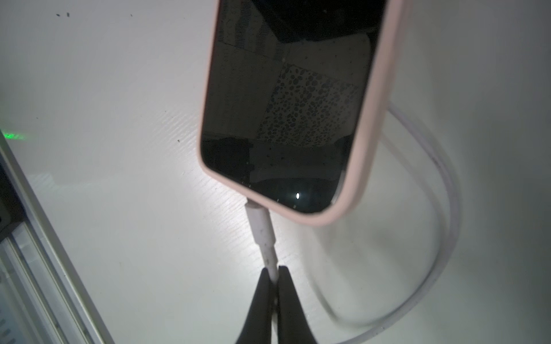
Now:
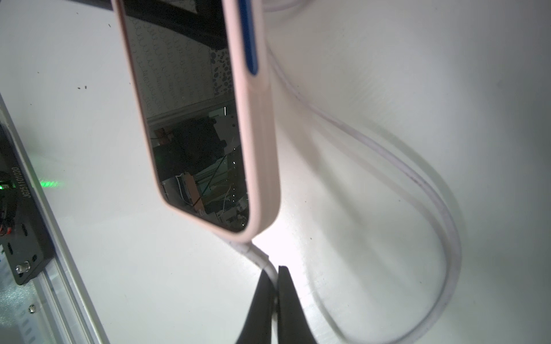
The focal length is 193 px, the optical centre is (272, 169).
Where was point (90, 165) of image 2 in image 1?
[73, 115]
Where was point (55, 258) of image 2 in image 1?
[26, 222]
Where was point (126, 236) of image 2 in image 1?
[121, 198]
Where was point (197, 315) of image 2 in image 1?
[206, 282]
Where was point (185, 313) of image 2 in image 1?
[192, 280]
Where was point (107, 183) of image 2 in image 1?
[97, 137]
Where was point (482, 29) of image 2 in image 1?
out of view
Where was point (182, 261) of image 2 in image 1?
[190, 226]
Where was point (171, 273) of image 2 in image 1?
[176, 239]
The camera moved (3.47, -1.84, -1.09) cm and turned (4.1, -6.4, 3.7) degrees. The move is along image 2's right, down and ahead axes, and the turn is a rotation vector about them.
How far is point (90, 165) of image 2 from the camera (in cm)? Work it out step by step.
Same point in image 1: (73, 115)
Lens distortion: small
With the camera's turn undone = (73, 115) rotated by (-4.1, 6.4, -3.7) degrees = (113, 145)
Disparity in x = 113 - 90 = 23 px
Pixels from centre = 113 - 272 = -159 px
Depth = (focal length * move right - pixels from centre * move ahead) / disparity = (193 * 3.47 - (-159) * (-1.09)) / 23 = (669.71 - 173.31) / 23 = 496.4 / 23 = 21.6 cm
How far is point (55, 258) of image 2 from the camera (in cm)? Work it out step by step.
Same point in image 1: (26, 222)
Lens distortion: small, but non-square pixels can throw off triangulation
Depth by eye ≈ 23.2 cm
